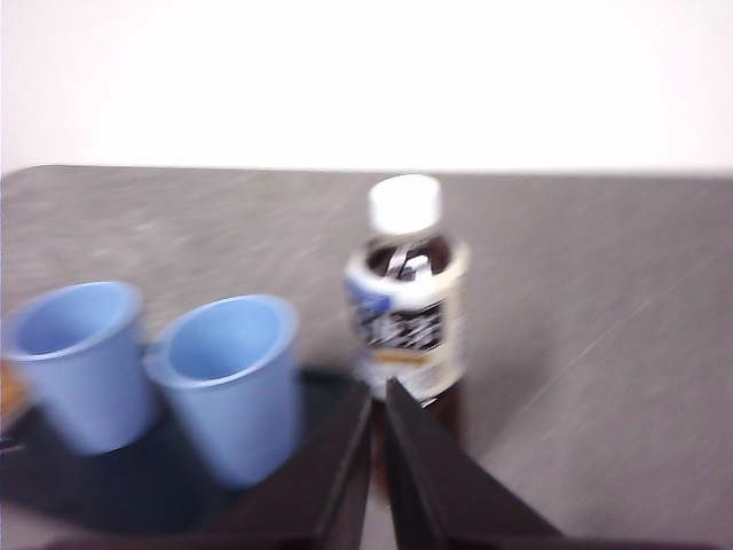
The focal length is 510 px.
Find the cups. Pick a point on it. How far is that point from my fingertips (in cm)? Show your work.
Where the fingertips would meet: pixel (379, 397), depth ≈ 12.3 cm
Cups: pixel (79, 361), depth ≈ 33.5 cm
Ahead = object depth - fingertip depth = 33.5 - 12.3 = 21.2 cm
Right of the fingertips ≈ -19.2 cm
Down from the fingertips ≈ 2.7 cm
Straight-line distance = sqrt(ahead^2 + right^2 + down^2) = sqrt(21.2^2 + (-19.2)^2 + 2.7^2) = 28.7 cm
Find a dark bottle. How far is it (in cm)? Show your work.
Pixel: (407, 303)
Edge pixels: (346, 287), (462, 293)
Span in pixels = sqrt((462 - 346)^2 + (293 - 287)^2) = 116 px
Actual span ≈ 5.8 cm
Depth = focal length * actual span / span in pixels = 510 * 5.8 / 116 = 25.5 cm
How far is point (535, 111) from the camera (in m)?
0.679
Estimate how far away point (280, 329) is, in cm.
34.1
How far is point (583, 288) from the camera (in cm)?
50.3
